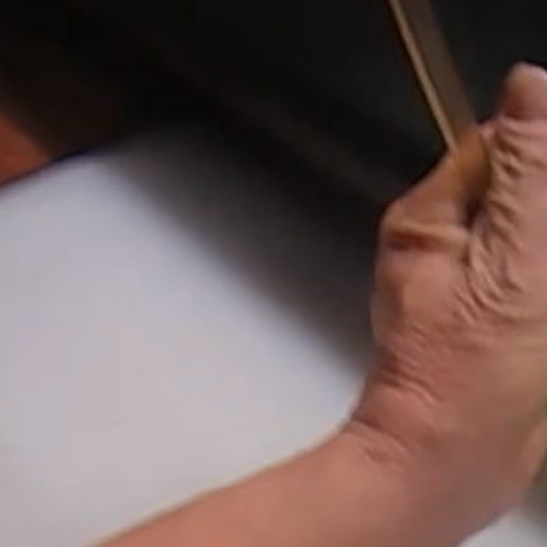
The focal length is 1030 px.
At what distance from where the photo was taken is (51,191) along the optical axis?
689 millimetres

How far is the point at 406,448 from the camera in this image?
0.950 feet

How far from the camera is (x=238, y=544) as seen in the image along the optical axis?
0.950 feet

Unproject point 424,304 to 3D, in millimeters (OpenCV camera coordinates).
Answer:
(43, 9, 300)

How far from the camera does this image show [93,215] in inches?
26.36

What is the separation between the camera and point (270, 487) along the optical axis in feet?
0.982

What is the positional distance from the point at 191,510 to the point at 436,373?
0.081 m

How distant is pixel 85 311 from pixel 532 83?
385 millimetres

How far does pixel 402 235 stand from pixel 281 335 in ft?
0.955

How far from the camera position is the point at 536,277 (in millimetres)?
289

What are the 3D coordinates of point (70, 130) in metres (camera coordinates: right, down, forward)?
(-0.236, -0.166, 1.184)

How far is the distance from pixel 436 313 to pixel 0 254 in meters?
0.415

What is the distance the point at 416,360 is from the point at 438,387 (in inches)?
0.41

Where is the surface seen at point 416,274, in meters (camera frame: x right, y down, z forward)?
(0.042, 0.000, 0.307)

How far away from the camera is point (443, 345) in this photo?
295 mm

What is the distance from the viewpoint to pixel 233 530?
0.961 feet

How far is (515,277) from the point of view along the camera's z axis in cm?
28.9

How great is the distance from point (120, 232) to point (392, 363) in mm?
386

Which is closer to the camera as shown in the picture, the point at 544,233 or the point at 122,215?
the point at 544,233
